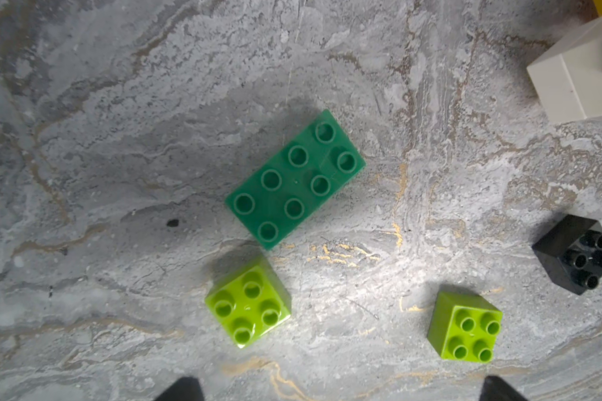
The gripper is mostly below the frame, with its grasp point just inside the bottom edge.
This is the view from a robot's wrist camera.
distance from fingertips to the loose dark-green brick at (295,180) (mm): 86
